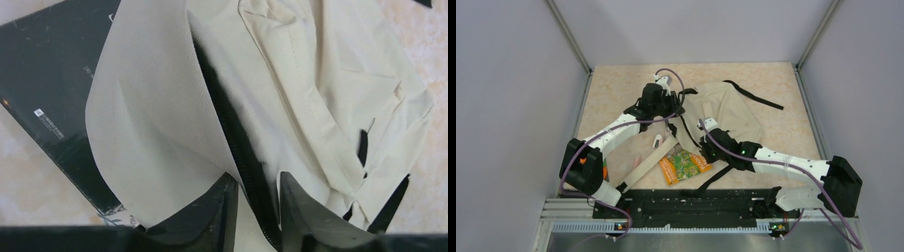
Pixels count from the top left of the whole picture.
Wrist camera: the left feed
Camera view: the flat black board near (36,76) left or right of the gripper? Left
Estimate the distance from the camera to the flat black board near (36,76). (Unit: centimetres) 20.1 cm
